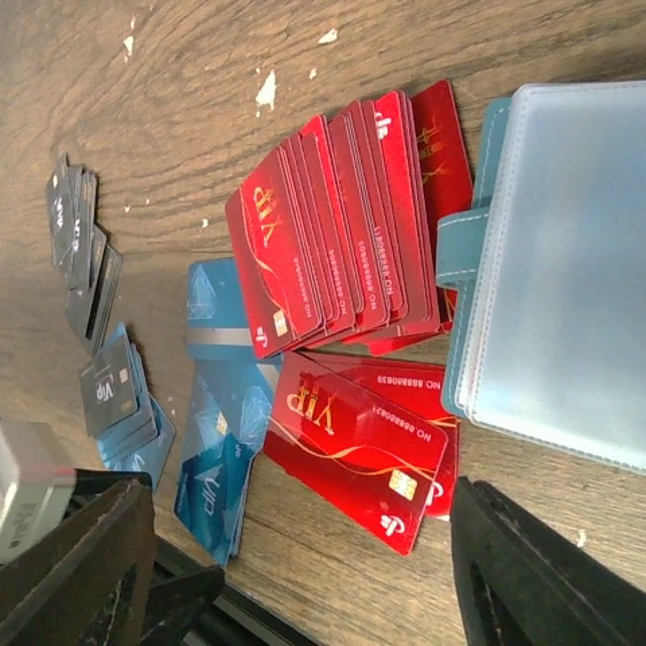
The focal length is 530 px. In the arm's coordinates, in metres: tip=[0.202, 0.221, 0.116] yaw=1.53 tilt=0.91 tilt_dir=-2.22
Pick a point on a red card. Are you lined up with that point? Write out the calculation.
Red card: pixel (360, 450)
Spot straight below the gripper: (538, 439)
Error right in the image ≈ -0.069 m
Error up in the image ≈ -0.014 m
Image right, in the arm's axes = (cos(yaw), sin(yaw)) = (cos(1.53), sin(1.53)) = (0.041, 0.999)
Image up, in the arm's axes = (-sin(yaw), cos(yaw)) = (-0.999, 0.041)
Move = error right × image right + error up × image up = -0.069 × (0.041, 0.999) + (-0.014) × (-0.999, 0.041) = (0.011, -0.070) m
Target = tip + move = (0.202, 0.221) + (0.011, -0.070) = (0.213, 0.151) m
Distance to move = √(0.011² + (-0.070)²) = 0.071 m
Lined up (within 0.02 m)? 0.071 ≥ 0.02, so no
